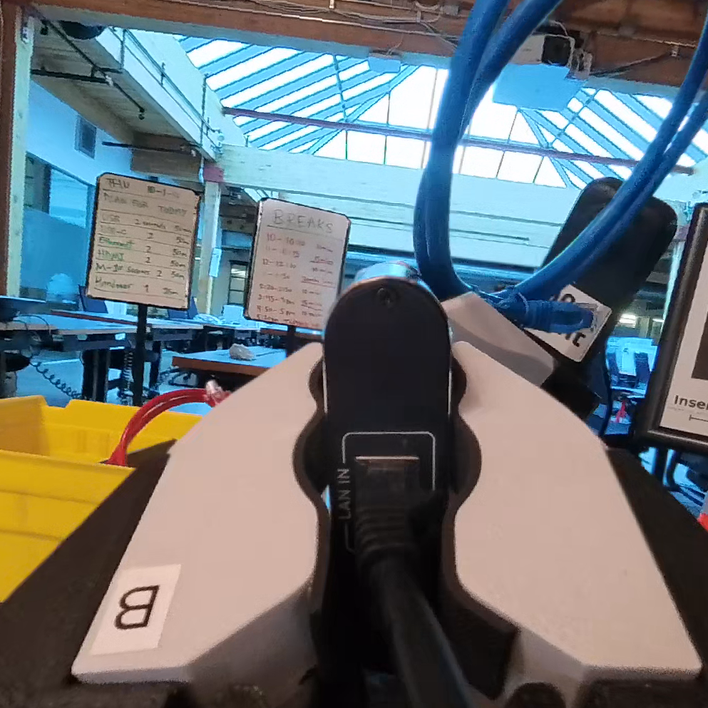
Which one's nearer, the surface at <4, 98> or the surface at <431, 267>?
The surface at <431, 267>
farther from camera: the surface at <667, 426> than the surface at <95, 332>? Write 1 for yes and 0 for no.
0
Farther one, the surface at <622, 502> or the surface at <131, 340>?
The surface at <131, 340>
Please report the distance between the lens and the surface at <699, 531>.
74 mm
